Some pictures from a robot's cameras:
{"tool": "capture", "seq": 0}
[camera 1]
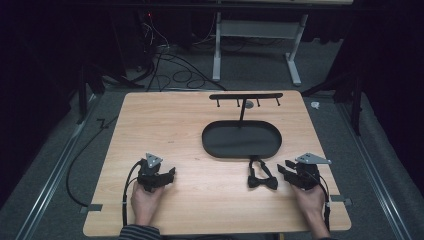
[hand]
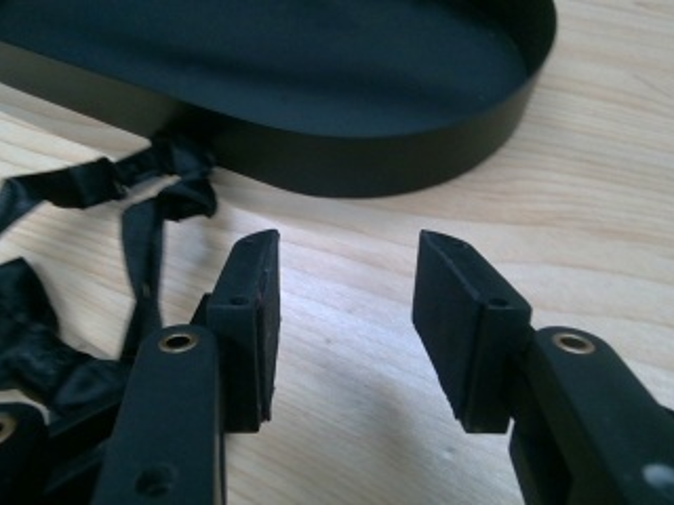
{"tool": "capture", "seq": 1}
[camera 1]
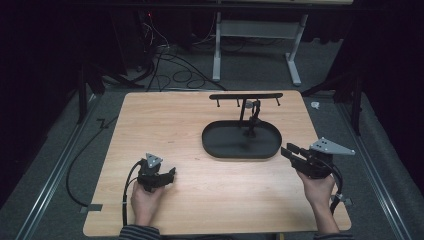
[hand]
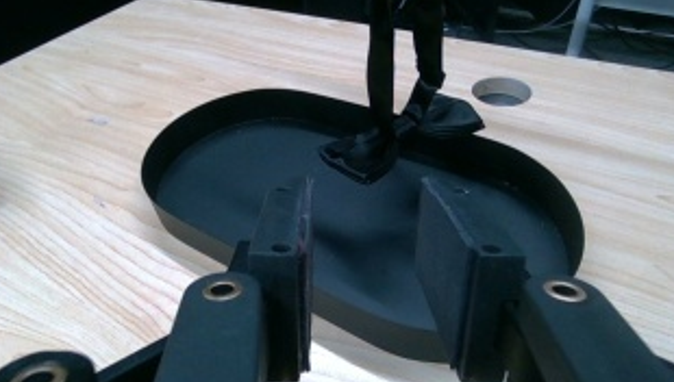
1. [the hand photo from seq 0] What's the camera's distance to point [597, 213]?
16.5 cm
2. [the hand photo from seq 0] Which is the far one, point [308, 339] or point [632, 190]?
Point [632, 190]
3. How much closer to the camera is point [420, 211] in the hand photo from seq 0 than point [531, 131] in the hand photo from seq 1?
20.2 cm
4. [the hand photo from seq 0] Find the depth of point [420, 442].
12.3 cm
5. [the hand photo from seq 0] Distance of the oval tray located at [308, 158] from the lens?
15.1 cm
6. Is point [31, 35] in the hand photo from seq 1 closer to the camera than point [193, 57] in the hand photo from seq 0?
No
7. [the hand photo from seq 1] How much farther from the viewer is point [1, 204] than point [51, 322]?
8.8 cm
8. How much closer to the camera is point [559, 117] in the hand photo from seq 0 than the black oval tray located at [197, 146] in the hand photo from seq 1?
19.5 cm
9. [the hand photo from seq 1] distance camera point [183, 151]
38.3 cm
